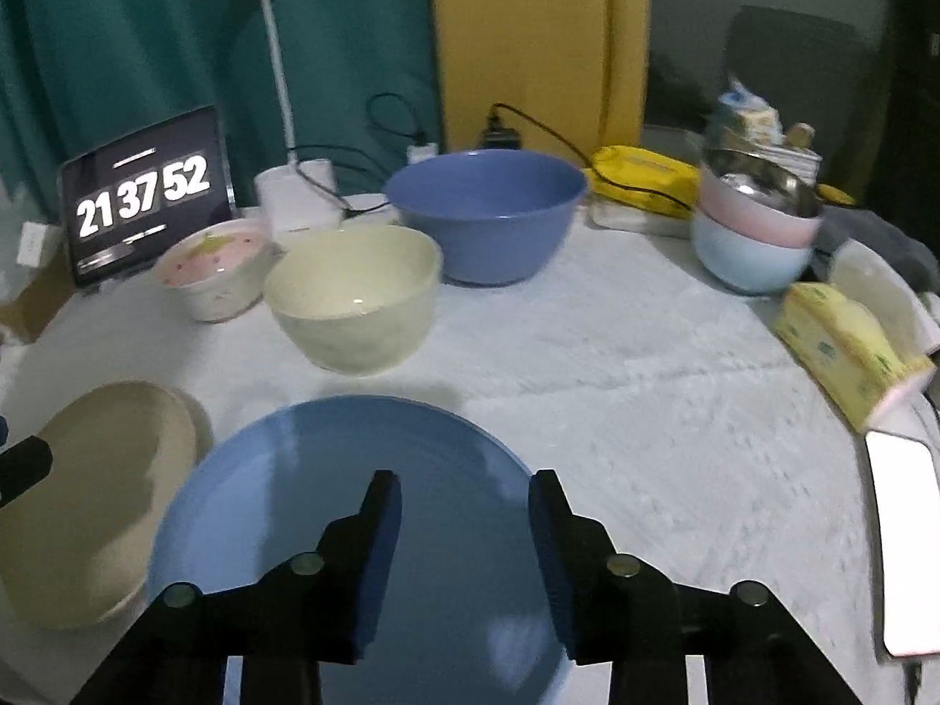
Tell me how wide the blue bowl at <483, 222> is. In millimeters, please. approx. 121 millimeters
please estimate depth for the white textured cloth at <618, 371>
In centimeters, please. approx. 28.1 centimeters
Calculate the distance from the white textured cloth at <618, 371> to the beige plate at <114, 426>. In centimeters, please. approx. 37.0 centimeters
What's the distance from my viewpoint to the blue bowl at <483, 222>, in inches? approx. 11.0 inches
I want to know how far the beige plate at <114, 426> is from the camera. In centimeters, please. approx. 25.2 centimeters
